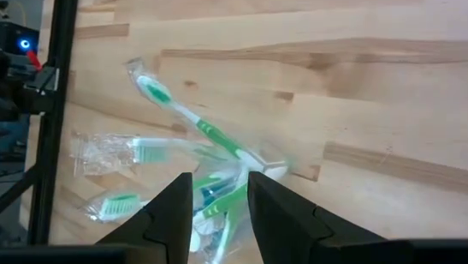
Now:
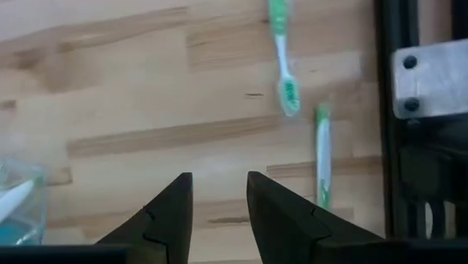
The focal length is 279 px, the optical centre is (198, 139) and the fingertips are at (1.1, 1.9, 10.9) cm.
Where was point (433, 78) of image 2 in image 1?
out of view
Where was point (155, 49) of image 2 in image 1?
out of view
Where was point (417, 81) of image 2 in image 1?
out of view
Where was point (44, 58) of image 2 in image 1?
[337, 64]
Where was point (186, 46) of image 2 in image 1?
out of view
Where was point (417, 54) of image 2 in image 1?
out of view
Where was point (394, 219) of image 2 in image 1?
out of view
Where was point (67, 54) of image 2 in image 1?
[362, 65]
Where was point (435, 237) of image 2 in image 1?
out of view
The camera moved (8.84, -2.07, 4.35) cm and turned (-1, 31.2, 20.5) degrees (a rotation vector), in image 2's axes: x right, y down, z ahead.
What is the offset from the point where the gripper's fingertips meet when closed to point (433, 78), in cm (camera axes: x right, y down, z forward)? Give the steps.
Same point in image 1: out of view, so can't triangulate
Estimated depth ≈ 19.4 cm
Right of the camera ≈ 16.6 cm
Down from the camera ≈ -4.3 cm
From the fingertips = (right, down, depth) − fingertips = (16.6, -4.3, 19.4) − (1.1, 1.9, 10.9) = (15.5, -6.2, 8.5) cm
Between the fingers? no
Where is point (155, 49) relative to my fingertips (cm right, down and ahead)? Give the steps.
Same point in image 1: out of view, so can't triangulate
Estimated depth ≈ 24.2 cm
Right of the camera = (x − centre x) × depth / focal length = (155 − 198) × 24.2 / 279 = -3.7 cm
Down from the camera = (y − centre y) × depth / focal length = (49 − 139) × 24.2 / 279 = -7.8 cm
From the fingertips = (right, down, depth) − fingertips = (-3.7, -7.8, 24.2) − (1.1, 1.9, 10.9) = (-4.8, -9.7, 13.3) cm
Between the fingers? no
